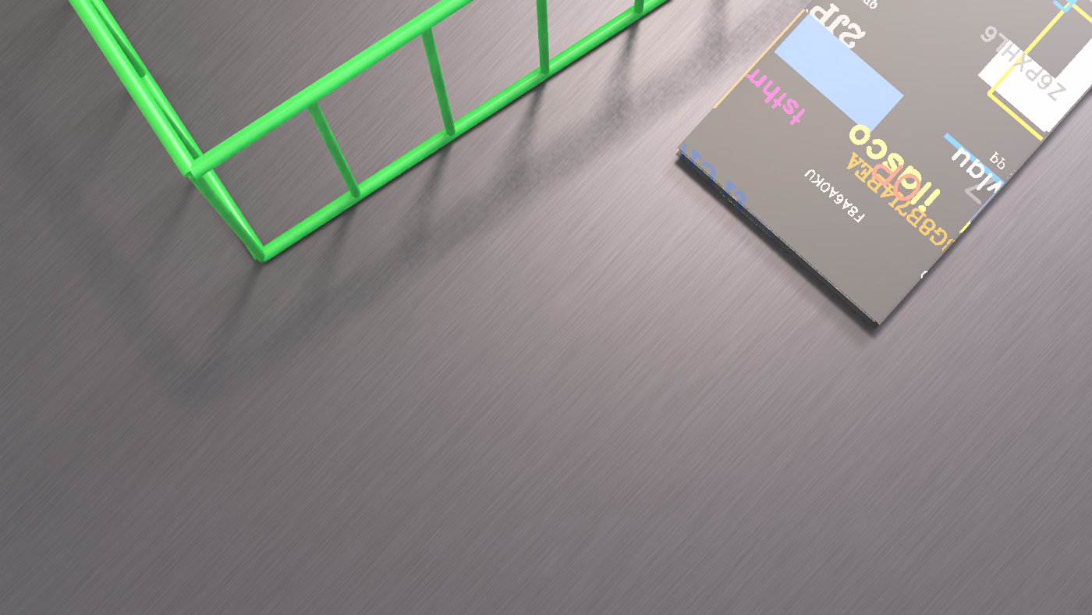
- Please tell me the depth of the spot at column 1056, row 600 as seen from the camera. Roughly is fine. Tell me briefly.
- 0.99 m from the camera.
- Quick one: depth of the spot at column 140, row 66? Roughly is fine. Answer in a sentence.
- The camera is 1.01 m from the spot at column 140, row 66.
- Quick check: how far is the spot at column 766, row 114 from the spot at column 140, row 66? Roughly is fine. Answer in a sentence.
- My estimate is 0.28 m.
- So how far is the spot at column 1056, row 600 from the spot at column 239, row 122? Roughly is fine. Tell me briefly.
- Close to 0.42 m.
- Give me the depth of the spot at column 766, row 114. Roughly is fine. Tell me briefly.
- Approximately 1.01 m.
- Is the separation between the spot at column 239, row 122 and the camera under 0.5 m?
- Nope.
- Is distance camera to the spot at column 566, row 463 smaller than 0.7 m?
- Nope.
